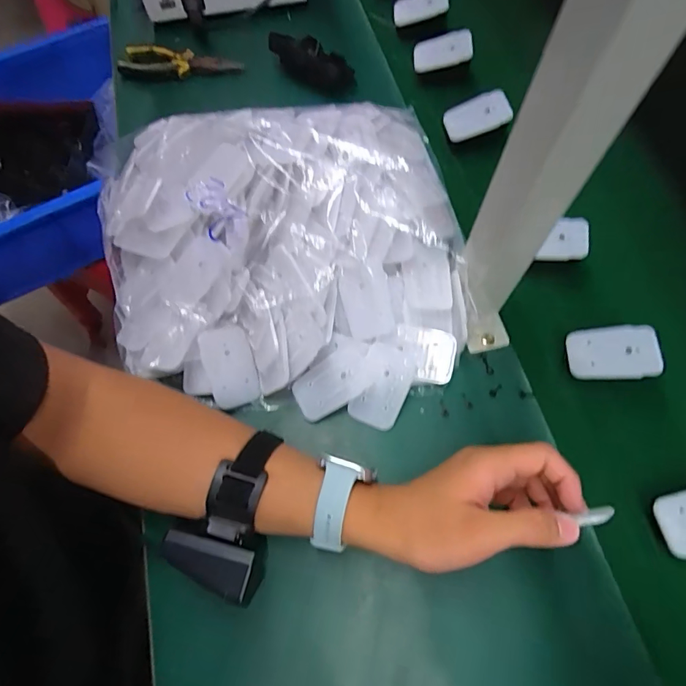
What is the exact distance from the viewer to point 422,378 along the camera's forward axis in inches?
15.27

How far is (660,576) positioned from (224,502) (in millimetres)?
343

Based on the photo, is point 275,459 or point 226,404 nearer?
point 275,459

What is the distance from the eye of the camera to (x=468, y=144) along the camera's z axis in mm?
505

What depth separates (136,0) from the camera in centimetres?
59.1

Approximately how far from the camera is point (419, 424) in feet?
1.264

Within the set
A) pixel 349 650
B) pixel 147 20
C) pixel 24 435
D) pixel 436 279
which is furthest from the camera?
pixel 147 20

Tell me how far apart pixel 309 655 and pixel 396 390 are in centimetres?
21.1

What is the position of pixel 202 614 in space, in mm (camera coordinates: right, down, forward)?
(-106, 206, 336)

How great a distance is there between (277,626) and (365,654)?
7.0 cm

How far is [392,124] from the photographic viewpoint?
0.442m

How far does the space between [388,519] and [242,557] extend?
3.96 inches

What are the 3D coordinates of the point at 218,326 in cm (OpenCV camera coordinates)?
(-11.0, -1.5, 39.7)

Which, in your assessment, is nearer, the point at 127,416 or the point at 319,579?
the point at 127,416

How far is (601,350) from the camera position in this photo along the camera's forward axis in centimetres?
38.6

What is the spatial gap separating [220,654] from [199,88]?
1.975ft

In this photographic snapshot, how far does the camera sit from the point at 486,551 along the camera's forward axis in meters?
0.264

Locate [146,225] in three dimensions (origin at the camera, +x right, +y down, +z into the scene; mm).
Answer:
(-177, -106, 401)

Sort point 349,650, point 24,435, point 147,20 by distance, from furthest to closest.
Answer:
point 147,20, point 349,650, point 24,435

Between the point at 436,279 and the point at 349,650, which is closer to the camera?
the point at 349,650

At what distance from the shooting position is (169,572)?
1.119 ft

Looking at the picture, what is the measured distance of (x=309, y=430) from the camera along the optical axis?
0.389 metres

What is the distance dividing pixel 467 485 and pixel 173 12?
2.254ft
